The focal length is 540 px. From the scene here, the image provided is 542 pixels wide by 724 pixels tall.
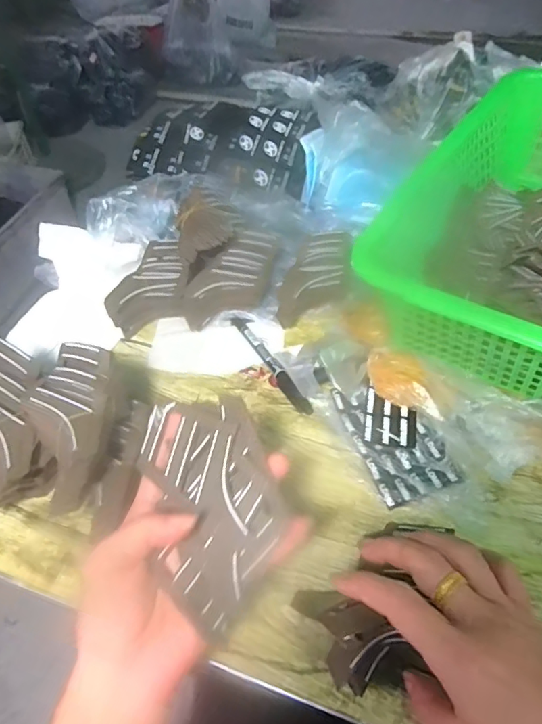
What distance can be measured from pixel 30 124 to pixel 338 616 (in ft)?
7.021

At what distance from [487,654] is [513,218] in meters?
0.428

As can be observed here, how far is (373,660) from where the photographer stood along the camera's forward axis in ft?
1.102

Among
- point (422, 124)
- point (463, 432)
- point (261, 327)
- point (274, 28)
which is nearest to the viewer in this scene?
point (463, 432)

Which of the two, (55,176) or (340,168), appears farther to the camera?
(55,176)

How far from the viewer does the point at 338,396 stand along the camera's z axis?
0.473 m

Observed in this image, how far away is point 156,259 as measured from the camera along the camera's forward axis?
523 mm

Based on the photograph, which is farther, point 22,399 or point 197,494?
point 22,399

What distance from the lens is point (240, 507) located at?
310 millimetres

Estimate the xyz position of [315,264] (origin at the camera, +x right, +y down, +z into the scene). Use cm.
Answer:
(4.4, -9.6, 52.8)

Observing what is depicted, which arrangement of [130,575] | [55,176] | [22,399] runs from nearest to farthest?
[130,575], [22,399], [55,176]

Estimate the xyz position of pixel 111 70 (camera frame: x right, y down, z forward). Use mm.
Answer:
(-598, -1095, 2015)

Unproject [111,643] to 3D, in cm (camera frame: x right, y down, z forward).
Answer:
(-8.2, 14.5, 27.7)

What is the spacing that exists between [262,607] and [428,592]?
5.29 inches

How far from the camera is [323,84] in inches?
29.92

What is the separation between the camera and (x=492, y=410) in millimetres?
404

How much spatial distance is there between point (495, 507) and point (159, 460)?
0.256 meters

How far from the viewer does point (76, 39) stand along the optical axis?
202.3 cm

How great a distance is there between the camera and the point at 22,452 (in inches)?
14.98

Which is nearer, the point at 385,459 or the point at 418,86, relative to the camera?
the point at 385,459

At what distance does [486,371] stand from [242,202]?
29.9 cm

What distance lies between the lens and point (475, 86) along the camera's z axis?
62.8 centimetres

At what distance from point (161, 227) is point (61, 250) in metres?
0.108
